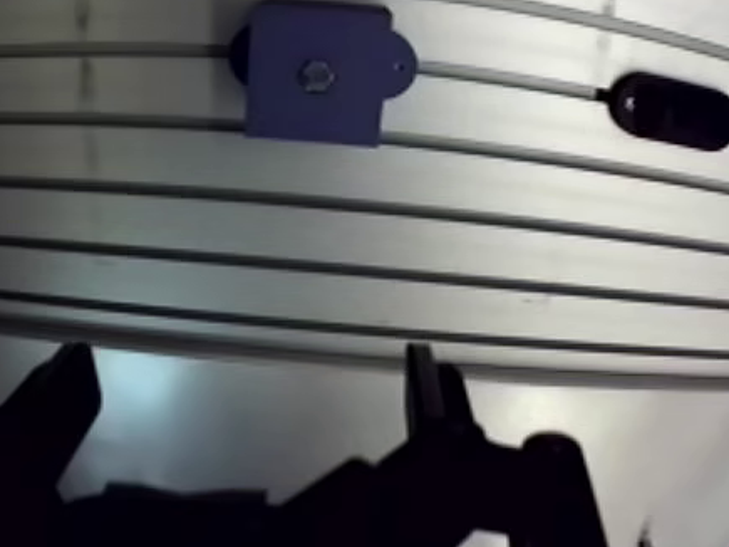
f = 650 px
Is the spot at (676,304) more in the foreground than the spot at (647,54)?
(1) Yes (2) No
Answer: 2
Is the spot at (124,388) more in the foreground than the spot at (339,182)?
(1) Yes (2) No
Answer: 2
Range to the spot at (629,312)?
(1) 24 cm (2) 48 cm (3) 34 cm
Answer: 2
